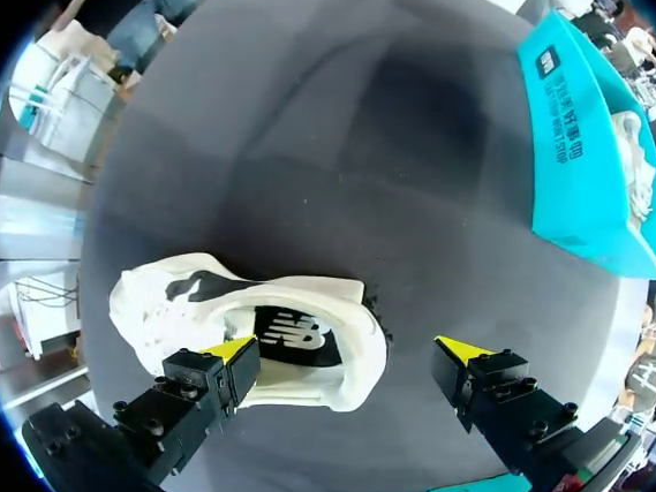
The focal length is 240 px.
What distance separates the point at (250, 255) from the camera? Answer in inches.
9.0 in
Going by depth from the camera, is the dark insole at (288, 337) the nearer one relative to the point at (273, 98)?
yes
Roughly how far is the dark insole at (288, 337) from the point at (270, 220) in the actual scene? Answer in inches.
4.3 in
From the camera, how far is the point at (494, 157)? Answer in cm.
22.2 cm
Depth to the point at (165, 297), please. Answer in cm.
16.1 cm
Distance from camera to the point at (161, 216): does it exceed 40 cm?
no
